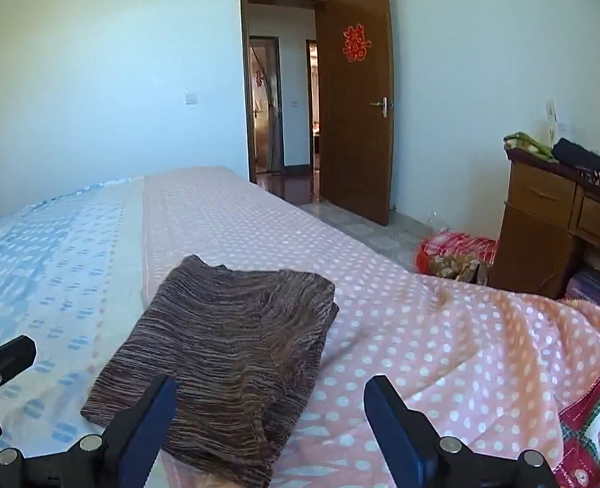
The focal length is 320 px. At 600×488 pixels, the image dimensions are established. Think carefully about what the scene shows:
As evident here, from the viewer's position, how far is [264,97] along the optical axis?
152.66 inches

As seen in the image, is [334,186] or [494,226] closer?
[494,226]

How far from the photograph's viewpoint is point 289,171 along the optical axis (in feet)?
14.202

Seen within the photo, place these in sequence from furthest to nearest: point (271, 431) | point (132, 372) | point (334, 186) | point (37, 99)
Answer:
1. point (334, 186)
2. point (37, 99)
3. point (132, 372)
4. point (271, 431)

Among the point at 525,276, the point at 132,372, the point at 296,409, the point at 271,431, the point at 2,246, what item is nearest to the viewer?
the point at 271,431

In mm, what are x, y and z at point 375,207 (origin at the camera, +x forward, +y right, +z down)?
(2468, 606, -301)

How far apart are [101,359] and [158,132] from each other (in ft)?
7.314

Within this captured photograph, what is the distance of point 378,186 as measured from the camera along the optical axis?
7.838 feet

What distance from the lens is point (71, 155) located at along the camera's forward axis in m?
1.818

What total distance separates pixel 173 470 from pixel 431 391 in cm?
22.6

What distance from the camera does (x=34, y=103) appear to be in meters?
1.527

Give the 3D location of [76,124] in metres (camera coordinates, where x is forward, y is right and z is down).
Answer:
(1.769, -1.579, -0.960)

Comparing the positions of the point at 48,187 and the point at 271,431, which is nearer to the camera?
the point at 271,431

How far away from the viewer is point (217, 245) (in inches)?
22.12

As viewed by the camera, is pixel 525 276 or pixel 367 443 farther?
pixel 525 276

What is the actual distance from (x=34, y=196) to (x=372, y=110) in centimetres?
264.9

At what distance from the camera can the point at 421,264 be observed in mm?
1659

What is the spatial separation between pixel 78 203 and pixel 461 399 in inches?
52.11

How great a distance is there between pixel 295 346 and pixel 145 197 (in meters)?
0.898

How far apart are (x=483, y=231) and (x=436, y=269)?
0.551 metres

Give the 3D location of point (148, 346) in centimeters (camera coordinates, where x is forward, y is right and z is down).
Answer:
(26.0, -14.3, 9.3)

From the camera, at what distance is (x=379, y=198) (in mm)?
2408

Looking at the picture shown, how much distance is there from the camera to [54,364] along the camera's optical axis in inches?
10.42
